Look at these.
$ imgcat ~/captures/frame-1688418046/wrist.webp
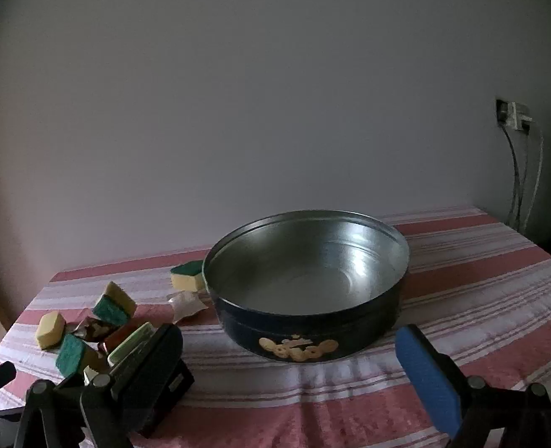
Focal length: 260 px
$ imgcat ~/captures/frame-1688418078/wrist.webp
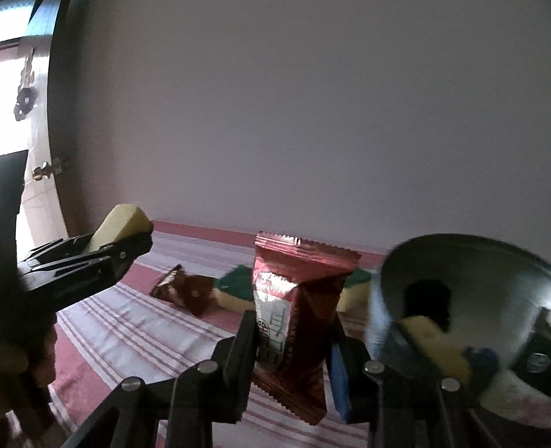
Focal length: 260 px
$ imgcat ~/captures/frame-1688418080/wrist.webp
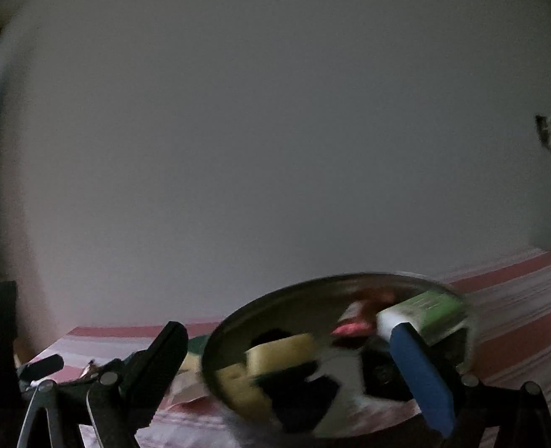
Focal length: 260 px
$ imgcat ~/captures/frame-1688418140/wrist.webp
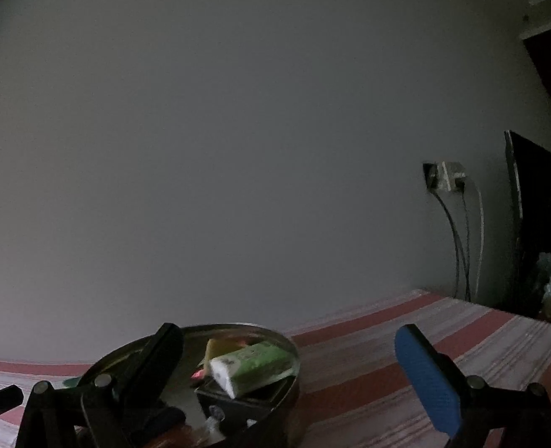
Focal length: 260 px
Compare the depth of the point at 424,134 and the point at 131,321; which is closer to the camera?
the point at 131,321
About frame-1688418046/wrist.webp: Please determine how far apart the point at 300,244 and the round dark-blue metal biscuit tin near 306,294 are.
around 9.1 centimeters
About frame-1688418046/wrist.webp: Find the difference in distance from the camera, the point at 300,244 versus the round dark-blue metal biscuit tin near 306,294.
around 6.0 centimeters
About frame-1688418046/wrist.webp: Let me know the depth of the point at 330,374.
around 23.9 centimeters
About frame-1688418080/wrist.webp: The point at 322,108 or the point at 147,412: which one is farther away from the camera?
the point at 322,108
